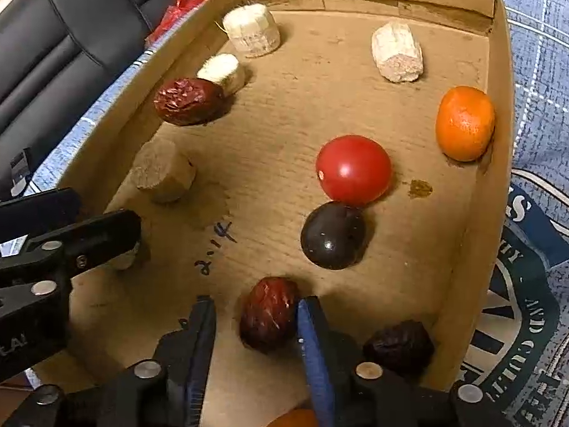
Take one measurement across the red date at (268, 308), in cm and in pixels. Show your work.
Physical span ~ 3.0 cm
Edges: (262, 352), (273, 276)
Apparent span = sqrt((273 - 262)**2 + (352 - 276)**2) = 77 px
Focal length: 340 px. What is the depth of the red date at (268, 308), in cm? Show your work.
Distance = focal length * physical span / apparent span = 340 * 3.0 / 77 = 13.2 cm
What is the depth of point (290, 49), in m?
0.212
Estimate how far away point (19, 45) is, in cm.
74.3
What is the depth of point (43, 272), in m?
0.090
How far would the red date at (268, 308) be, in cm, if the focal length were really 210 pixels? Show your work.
Distance = focal length * physical span / apparent span = 210 * 3.0 / 77 = 8.2 cm
